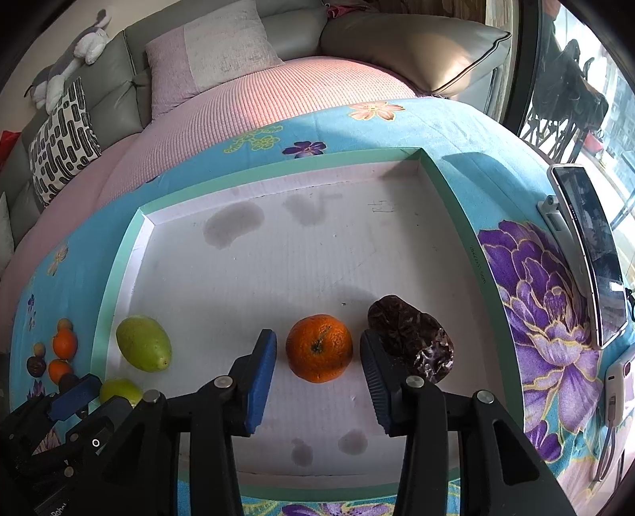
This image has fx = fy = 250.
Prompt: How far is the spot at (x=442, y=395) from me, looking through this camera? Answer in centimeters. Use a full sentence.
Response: The distance from the camera to the spot at (x=442, y=395) is 6.4 cm.

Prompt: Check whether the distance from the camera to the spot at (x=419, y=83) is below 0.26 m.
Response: No.

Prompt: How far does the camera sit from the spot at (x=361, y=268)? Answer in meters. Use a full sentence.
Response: In this image, the depth of the spot at (x=361, y=268) is roughly 0.165 m.

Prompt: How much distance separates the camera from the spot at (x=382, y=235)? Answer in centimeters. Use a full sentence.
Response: Seen from the camera, the spot at (x=382, y=235) lies at a depth of 17.7 cm.

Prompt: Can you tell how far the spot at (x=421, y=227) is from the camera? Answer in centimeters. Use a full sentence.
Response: In camera coordinates, the spot at (x=421, y=227) has a depth of 17.6 cm.

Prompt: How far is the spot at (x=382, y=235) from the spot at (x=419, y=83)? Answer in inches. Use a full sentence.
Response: Measured in 3D, the distance from the spot at (x=382, y=235) to the spot at (x=419, y=83) is 16.1 in.

